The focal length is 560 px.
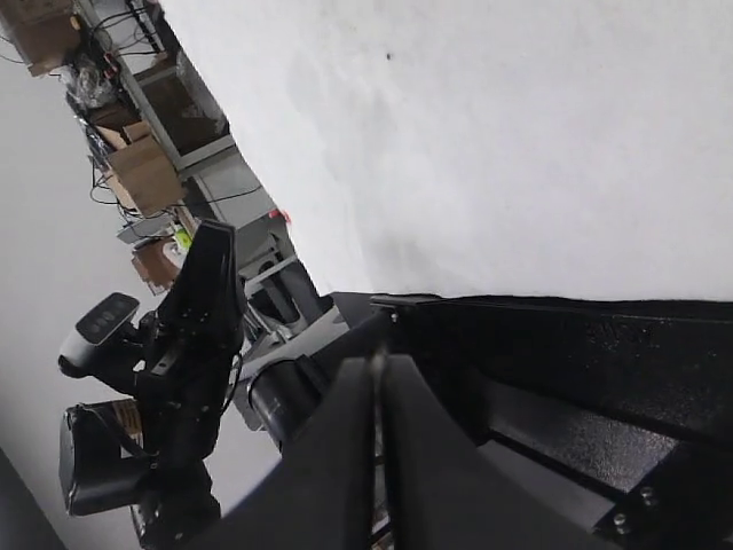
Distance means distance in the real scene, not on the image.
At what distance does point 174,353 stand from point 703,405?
0.337 metres

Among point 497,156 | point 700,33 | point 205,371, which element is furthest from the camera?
point 205,371

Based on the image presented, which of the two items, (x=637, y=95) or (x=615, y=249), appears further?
(x=615, y=249)

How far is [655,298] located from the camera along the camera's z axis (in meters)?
0.221

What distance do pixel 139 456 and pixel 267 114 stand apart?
28.8 cm

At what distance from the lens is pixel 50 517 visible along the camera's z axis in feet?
10.014

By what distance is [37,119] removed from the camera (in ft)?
9.958

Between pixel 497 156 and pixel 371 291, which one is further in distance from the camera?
pixel 371 291

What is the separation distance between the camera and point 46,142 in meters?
3.057

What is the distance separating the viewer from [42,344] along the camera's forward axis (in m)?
3.041

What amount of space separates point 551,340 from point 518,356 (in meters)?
0.041

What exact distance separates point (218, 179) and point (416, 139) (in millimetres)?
2370

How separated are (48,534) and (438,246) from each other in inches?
140.85

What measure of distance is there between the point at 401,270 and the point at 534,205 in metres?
0.179

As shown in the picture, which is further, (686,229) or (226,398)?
(226,398)

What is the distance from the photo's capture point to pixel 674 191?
188 mm

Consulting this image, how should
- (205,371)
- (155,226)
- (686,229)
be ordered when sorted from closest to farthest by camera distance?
(686,229)
(205,371)
(155,226)

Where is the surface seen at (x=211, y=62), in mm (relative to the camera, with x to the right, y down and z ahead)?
(-153, -181, 541)

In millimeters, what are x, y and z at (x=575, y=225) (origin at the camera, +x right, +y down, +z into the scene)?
(86, -11, 236)

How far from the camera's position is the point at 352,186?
0.415 m

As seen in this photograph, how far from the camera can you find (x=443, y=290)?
14.84 inches

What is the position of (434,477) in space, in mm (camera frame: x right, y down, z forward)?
(9, 32, 79)

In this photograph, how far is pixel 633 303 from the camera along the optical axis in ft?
0.756
